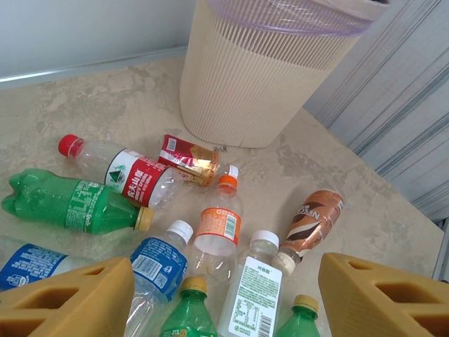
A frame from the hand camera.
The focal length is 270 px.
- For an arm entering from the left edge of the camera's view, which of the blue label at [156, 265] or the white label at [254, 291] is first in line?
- The blue label.
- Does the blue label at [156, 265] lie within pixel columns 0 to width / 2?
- Yes.
